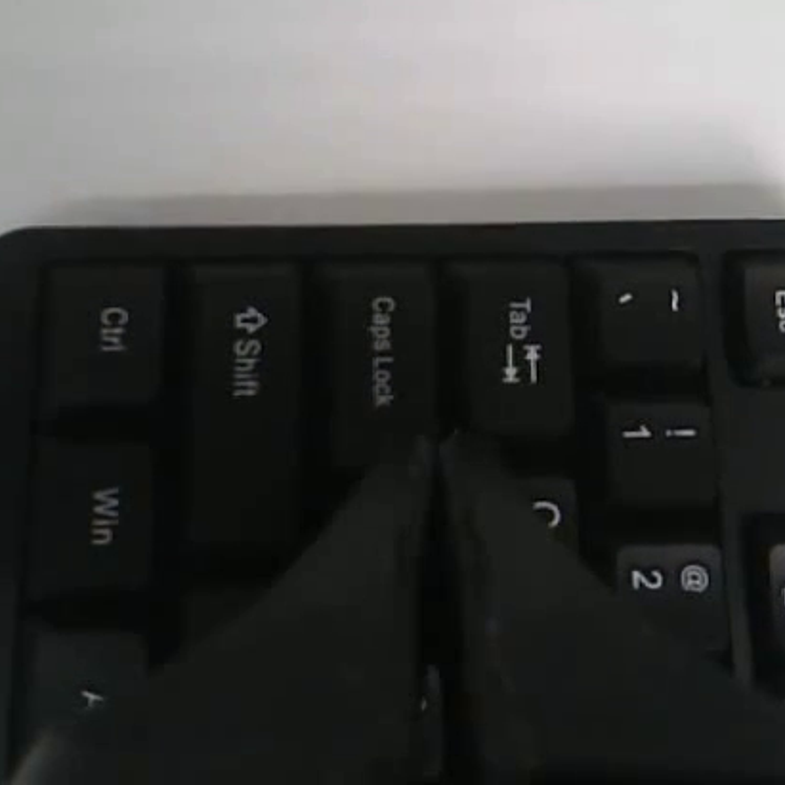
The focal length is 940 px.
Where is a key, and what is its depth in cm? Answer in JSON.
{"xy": [514, 375], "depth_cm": 13.1}
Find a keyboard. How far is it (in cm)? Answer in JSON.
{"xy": [167, 402], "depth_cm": 13.0}
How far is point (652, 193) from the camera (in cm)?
15.7
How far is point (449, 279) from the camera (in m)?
0.135
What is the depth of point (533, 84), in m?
0.160
